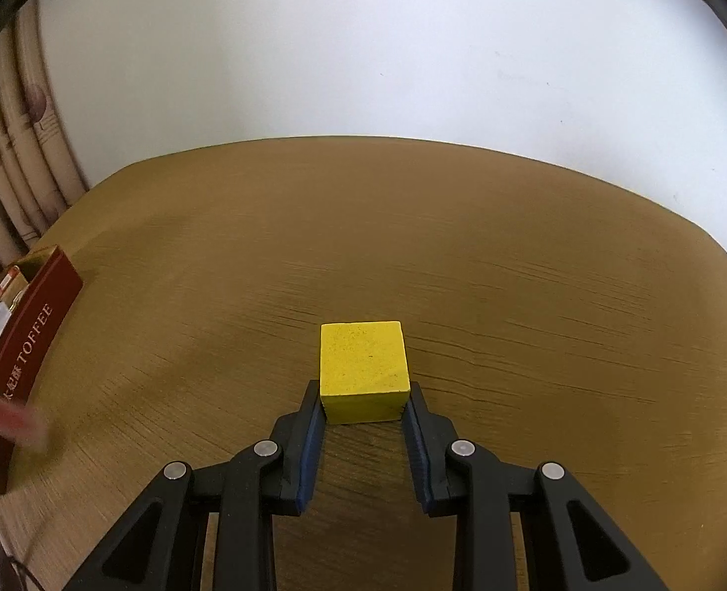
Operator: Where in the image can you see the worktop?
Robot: (515, 273)
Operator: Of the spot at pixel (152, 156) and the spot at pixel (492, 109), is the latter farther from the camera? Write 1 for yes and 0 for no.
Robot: 0
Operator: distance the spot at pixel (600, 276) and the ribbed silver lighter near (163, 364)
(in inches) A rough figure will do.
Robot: no ribbed silver lighter visible
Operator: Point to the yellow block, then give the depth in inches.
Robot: (364, 372), 4 inches
